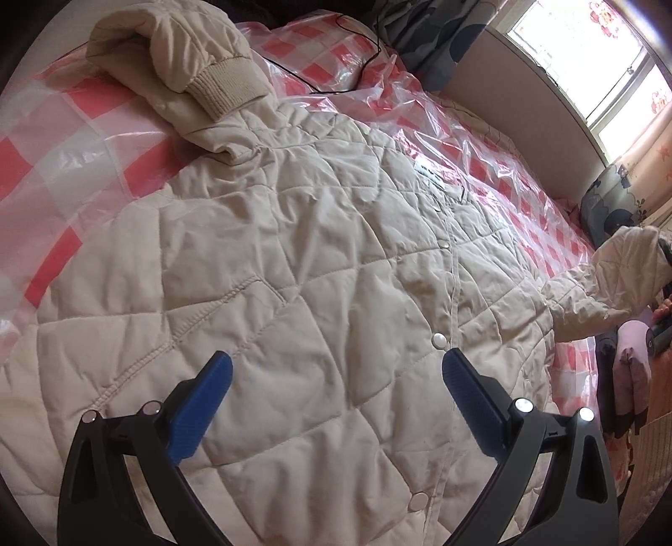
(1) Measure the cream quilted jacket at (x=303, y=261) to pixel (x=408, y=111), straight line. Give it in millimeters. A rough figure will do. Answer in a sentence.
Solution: The segment joining the cream quilted jacket at (x=303, y=261) and pixel (x=408, y=111) has a length of 513 millimetres.
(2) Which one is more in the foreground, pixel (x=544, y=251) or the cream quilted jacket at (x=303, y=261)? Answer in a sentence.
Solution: Comparing pixel (x=544, y=251) with the cream quilted jacket at (x=303, y=261), the nearer to the camera is the cream quilted jacket at (x=303, y=261).
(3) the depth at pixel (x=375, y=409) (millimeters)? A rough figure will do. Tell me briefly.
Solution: Along the camera's viewing axis, pixel (x=375, y=409) is 152 millimetres out.
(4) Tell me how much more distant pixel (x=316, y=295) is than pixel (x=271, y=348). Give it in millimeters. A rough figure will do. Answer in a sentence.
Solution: The depth offset of pixel (x=316, y=295) relative to pixel (x=271, y=348) is 30 millimetres.
